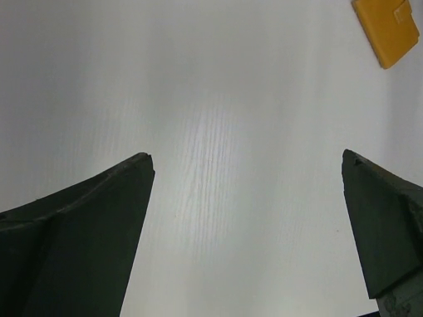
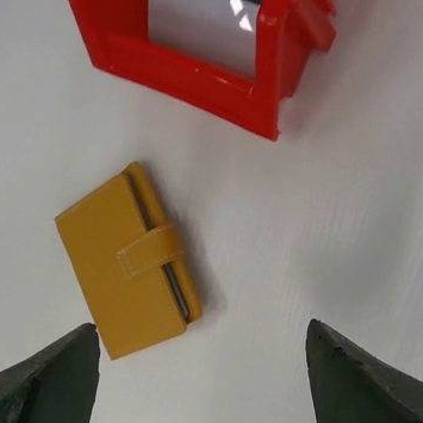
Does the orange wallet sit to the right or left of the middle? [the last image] left
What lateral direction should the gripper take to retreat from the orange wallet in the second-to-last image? left
